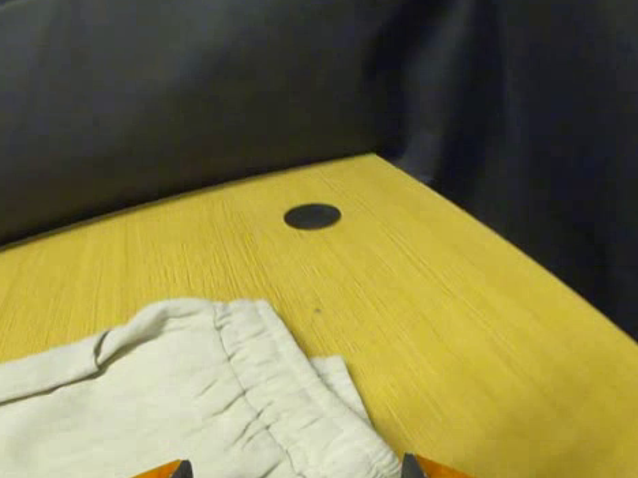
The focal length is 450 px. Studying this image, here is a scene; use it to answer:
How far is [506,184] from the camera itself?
0.567m

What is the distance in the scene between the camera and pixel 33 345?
28.7cm

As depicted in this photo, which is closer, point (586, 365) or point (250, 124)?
point (586, 365)

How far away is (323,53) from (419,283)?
1.083 ft

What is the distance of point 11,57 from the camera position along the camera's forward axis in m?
0.342

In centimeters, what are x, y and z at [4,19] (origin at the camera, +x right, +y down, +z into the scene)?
(-31.7, -27.8, 31.2)

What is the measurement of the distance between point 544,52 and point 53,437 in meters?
0.653

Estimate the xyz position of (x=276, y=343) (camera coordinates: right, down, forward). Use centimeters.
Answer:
(-2.5, 7.0, 24.9)

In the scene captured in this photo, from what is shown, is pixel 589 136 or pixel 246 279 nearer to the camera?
pixel 246 279

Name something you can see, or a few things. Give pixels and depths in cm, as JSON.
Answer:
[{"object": "gathered elastic waist", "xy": [301, 407], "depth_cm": 20.6}, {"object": "table", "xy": [577, 387], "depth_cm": 22.8}, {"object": "trousers", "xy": [30, 440], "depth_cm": 18.2}]

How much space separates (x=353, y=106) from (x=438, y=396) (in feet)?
1.404

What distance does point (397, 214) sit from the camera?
1.468 feet

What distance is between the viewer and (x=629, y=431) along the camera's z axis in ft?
0.624

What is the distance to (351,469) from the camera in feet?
0.559

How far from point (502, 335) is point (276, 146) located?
37.6 cm

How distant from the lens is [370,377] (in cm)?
25.6

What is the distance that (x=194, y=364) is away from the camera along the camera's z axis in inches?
9.41

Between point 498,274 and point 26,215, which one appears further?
point 26,215
